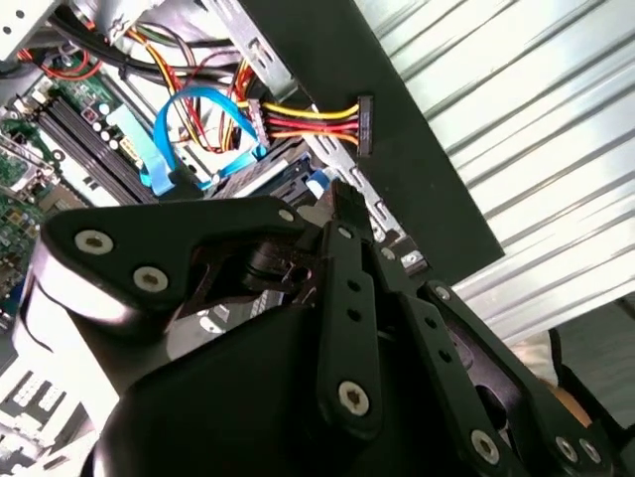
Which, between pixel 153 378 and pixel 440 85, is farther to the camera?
pixel 440 85

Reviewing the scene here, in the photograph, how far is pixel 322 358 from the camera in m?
0.069

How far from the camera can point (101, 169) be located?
1.136 feet

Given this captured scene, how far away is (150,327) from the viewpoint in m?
0.070

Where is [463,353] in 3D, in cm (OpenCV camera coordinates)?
(4.2, 3.3, 11.0)

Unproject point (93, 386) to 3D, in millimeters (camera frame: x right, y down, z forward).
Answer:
(-39, 26, 67)

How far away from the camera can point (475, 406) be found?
0.247 feet

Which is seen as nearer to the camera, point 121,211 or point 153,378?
point 153,378

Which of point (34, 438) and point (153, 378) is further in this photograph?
point (34, 438)

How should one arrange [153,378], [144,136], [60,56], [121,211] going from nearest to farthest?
[153,378], [121,211], [144,136], [60,56]

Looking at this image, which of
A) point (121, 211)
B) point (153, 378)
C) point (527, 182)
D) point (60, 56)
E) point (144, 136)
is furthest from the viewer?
point (527, 182)

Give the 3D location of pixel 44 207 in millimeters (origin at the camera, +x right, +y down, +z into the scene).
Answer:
(-260, -28, 372)

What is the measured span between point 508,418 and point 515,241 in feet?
1.132

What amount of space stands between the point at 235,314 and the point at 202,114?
0.584 ft

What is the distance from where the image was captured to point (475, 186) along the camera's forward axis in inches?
14.68

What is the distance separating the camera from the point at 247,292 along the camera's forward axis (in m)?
0.110

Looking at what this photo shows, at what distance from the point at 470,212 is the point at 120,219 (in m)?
0.163

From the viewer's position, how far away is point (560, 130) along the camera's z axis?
0.345 meters

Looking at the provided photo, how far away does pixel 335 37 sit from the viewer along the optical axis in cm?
15.7

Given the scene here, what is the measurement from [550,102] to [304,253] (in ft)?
1.061

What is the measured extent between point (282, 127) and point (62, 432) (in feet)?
1.332

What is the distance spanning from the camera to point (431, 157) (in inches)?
7.12

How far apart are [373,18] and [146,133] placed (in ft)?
0.760
